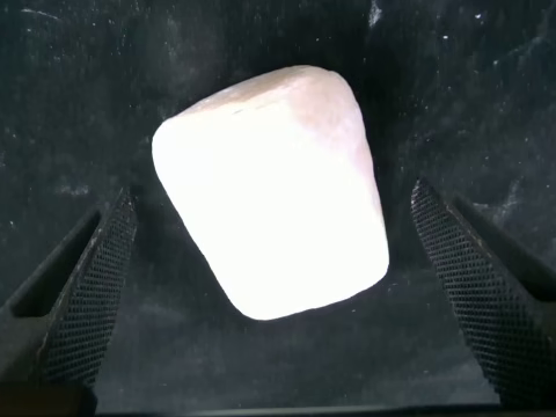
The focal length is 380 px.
The actual distance between the surface at (268,180) and the surface at (345,46) is close to 5 centimeters.
From the viewpoint of this photo, the surface at (324,229) is 11 centimeters away.
Seen from the camera, the surface at (12,131) lies at a depth of 10 centimeters.
